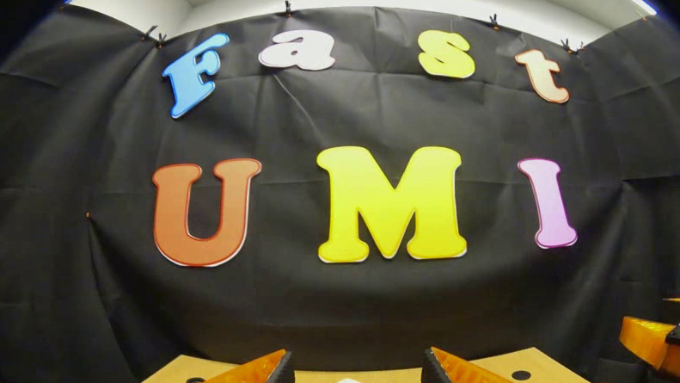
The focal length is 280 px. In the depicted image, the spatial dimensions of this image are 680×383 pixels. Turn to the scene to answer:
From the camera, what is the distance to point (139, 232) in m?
0.625

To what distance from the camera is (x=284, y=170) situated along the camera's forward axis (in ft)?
2.103

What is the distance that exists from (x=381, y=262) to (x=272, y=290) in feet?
0.868

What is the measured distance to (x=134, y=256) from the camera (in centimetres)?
61.0

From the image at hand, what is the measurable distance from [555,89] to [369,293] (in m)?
1.000

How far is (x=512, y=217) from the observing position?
0.598 m

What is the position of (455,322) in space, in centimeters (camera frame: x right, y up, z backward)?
(28.6, -36.1, -56.7)

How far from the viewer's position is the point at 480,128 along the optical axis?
654 mm

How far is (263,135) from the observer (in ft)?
2.179

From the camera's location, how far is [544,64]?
0.712m

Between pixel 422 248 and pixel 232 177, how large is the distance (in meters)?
0.493

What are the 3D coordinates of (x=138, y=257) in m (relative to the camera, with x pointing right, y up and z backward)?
(-0.579, -0.176, -0.609)

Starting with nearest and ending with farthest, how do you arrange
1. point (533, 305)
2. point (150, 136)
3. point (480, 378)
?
point (480, 378)
point (533, 305)
point (150, 136)

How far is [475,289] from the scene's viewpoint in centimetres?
56.8

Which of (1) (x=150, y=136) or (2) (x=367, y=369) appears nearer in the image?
(2) (x=367, y=369)

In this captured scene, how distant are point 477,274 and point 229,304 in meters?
0.617

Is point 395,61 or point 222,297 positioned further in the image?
point 395,61

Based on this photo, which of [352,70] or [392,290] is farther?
[352,70]

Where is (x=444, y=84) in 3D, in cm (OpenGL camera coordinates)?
(27.9, 35.5, -68.8)

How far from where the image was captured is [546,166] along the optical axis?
622 mm

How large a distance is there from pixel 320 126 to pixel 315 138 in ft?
0.117

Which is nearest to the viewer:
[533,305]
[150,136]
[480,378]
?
[480,378]

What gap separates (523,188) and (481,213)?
0.157m
